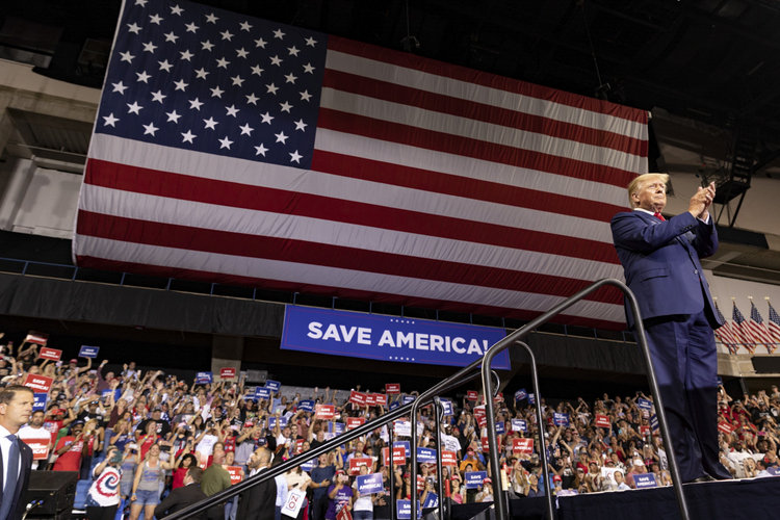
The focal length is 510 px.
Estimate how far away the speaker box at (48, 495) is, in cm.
288.9
